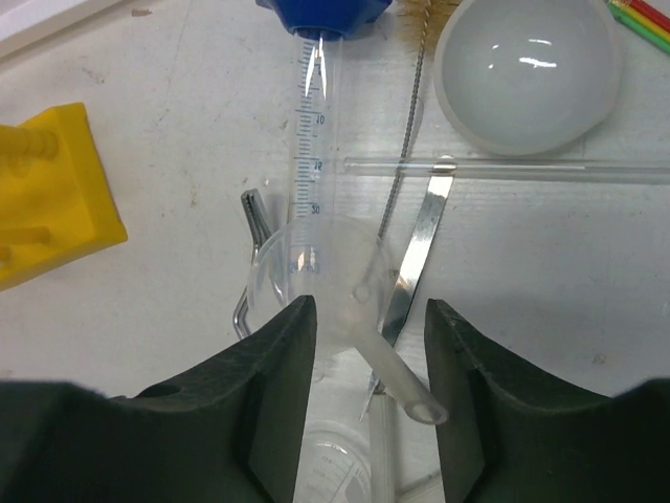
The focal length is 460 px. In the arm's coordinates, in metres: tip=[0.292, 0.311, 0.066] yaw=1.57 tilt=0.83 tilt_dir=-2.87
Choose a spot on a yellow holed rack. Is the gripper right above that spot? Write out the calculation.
Yellow holed rack: at (28, 217)
Going straight down, the gripper lands at: (406, 281)
Offset right in the image ≈ -0.207 m
Offset up in the image ≈ 0.029 m
Image right, in the arm's axes = (cos(yaw), sin(yaw)) = (cos(1.57), sin(1.57)) = (0.001, 1.000)
Image up, in the arm's axes = (-sin(yaw), cos(yaw)) = (-1.000, 0.001)
Move = offset right * image right + offset up * image up = -0.207 * (0.001, 1.000) + 0.029 * (-1.000, 0.001) = (-0.029, -0.207) m
Target = tip + move = (0.292, 0.311) + (-0.029, -0.207) = (0.263, 0.104) m
Length of the move = sqrt((-0.029)^2 + (-0.207)^2) = 0.209 m
Lined up (within 0.02 m)? 0.209 >= 0.02, so no
